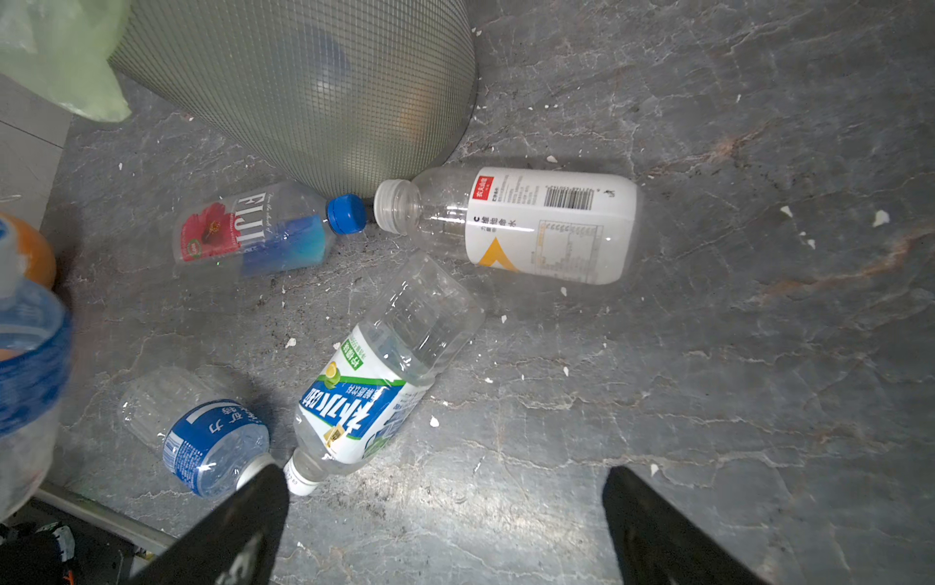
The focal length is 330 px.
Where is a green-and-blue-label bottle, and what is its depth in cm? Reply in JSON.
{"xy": [374, 385], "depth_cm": 22.2}
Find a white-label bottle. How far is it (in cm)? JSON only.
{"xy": [551, 223], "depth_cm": 20.0}
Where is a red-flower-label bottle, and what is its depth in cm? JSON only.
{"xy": [252, 233], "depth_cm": 26.9}
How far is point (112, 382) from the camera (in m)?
0.38
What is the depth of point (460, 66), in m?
0.25
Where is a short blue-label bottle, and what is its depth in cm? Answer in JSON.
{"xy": [212, 446], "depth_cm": 25.8}
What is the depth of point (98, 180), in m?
0.45
